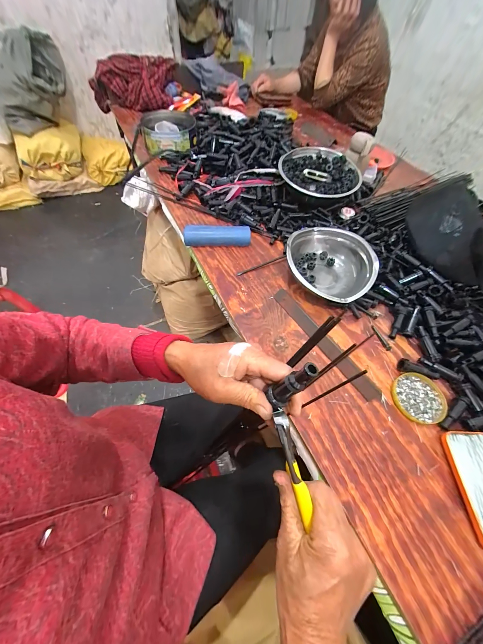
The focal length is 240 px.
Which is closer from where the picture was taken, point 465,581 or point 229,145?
point 465,581

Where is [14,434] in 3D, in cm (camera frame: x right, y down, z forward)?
(-16.5, 8.1, 17.3)

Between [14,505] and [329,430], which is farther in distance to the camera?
[329,430]

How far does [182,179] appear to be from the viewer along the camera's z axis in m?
0.76

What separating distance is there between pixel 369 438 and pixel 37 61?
107.12 inches

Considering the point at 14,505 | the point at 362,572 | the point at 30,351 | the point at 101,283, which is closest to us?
the point at 14,505

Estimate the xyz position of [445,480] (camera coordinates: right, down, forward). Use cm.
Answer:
(30.3, 23.6, 35.4)

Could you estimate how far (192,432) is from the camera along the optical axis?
512 millimetres

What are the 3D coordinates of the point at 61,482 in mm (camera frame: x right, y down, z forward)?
(-146, 130, 193)

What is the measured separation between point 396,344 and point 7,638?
0.57 metres

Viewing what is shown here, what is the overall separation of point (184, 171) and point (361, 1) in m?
1.14

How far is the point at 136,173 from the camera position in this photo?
77.7 centimetres

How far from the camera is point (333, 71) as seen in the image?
3.711 feet

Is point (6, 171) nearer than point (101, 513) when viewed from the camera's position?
No

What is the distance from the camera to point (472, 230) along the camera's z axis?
1.617 ft

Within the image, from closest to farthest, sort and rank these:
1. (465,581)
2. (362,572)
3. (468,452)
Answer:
1. (362,572)
2. (465,581)
3. (468,452)

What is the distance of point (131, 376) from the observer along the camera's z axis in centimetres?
32.9

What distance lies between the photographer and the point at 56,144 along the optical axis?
1616 millimetres

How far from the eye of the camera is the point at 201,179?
76.0 cm

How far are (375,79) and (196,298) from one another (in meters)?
1.39

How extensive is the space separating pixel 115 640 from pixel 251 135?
3.513ft

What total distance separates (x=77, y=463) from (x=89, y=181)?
2.41 m

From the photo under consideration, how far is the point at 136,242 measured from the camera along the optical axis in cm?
159.4
